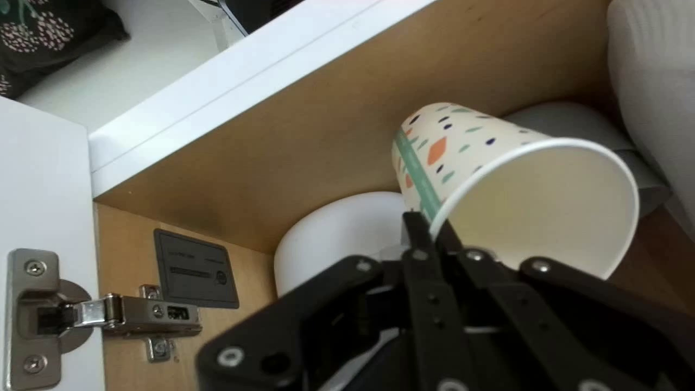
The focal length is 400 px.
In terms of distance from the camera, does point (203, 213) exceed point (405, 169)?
yes
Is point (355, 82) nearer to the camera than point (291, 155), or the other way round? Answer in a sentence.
Between point (291, 155) and point (355, 82), the lens is nearest to point (355, 82).
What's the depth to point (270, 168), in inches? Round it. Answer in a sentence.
Seen from the camera, point (270, 168) lies at a depth of 11 inches.
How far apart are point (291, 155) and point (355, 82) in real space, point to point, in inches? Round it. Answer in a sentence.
distance from point (291, 155) to point (355, 82) is roughly 3 inches
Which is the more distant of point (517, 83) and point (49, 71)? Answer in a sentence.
Of point (517, 83) and point (49, 71), the one farther from the camera is point (49, 71).
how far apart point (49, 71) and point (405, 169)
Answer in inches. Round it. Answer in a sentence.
The estimated distance from point (405, 169) to point (49, 71) is 41 inches.
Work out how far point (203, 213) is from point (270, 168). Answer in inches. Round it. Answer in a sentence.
Going straight from point (203, 213) to point (270, 168) covers 3 inches.
